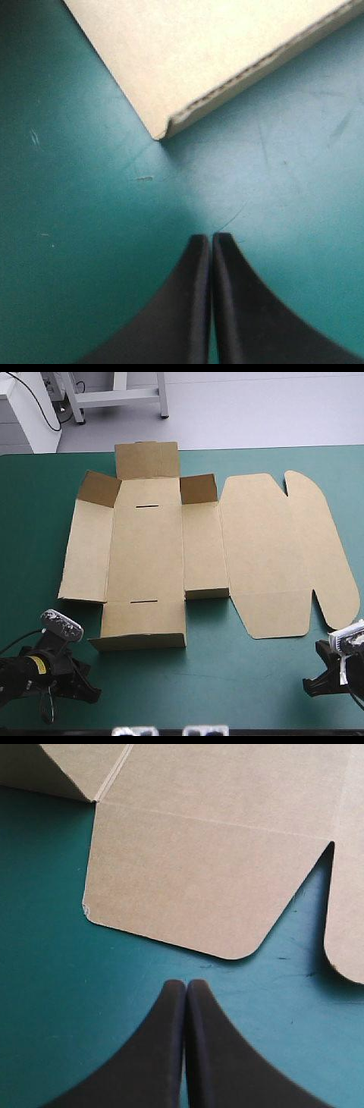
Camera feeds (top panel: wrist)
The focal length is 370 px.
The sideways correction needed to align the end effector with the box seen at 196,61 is 0.6 cm left.
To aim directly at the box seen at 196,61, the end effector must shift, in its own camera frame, up.
